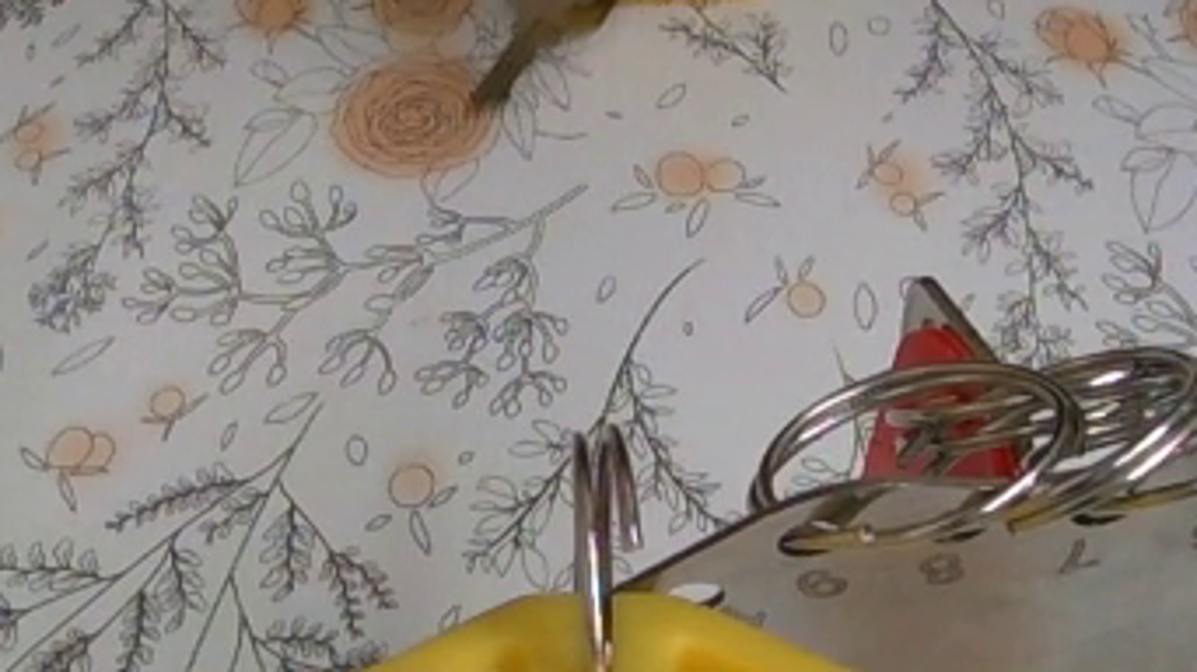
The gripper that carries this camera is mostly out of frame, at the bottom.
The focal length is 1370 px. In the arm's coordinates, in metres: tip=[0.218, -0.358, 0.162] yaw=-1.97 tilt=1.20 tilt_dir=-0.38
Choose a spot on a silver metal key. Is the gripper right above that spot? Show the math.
Silver metal key: pixel (533, 47)
Spot straight below the gripper: below the picture
Gap right in the picture: about -0.021 m
Gap up in the picture: about 0.212 m
Picture right, in the arm's axes = (cos(yaw), sin(yaw)) = (cos(-1.97), sin(-1.97)) = (-0.389, -0.921)
Picture up, in the arm's axes = (-sin(yaw), cos(yaw)) = (0.921, -0.389)
Move = gap right * picture right + gap up * picture up = -0.021 * (-0.389, -0.921) + 0.212 * (0.921, -0.389) = (0.203, -0.063) m
New position = tip + move = (0.218, -0.358) + (0.203, -0.063) = (0.421, -0.421) m
Distance to move = sqrt(0.203^2 + (-0.063)^2) = 0.213 m
Lined up (within 0.02 m)? 0.213 >= 0.02, so no
